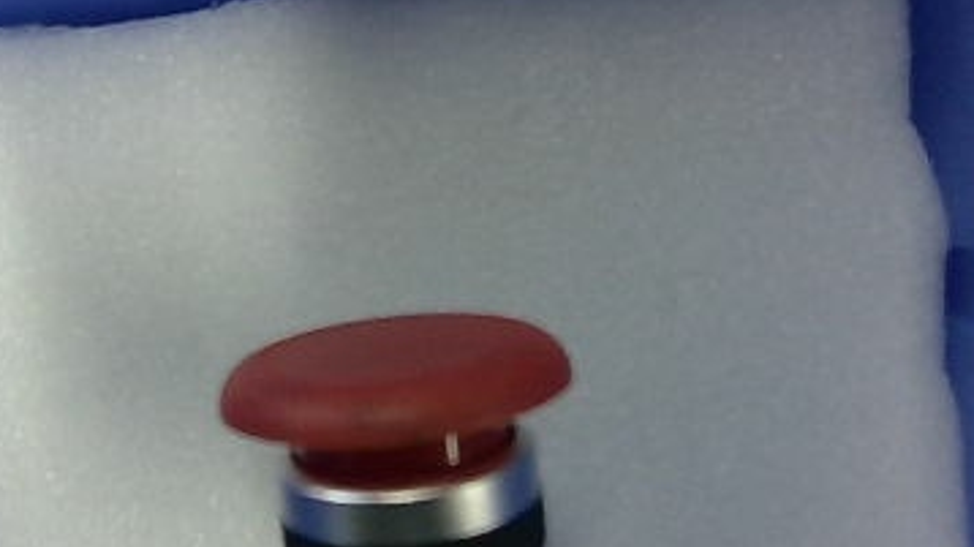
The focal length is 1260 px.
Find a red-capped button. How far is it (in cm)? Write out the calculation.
Location: (404, 379)
Edge pixels: (220, 400), (570, 368)
Apparent span = √((570 − 220)² + (400 − 368)²) = 351 px
Real span ≈ 4.4 cm
Distance = focal length × real span / apparent span = 1260 × 4.4 / 351 = 15.8 cm
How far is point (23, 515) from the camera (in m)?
0.201
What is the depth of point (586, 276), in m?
0.196
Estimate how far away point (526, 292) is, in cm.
19.7
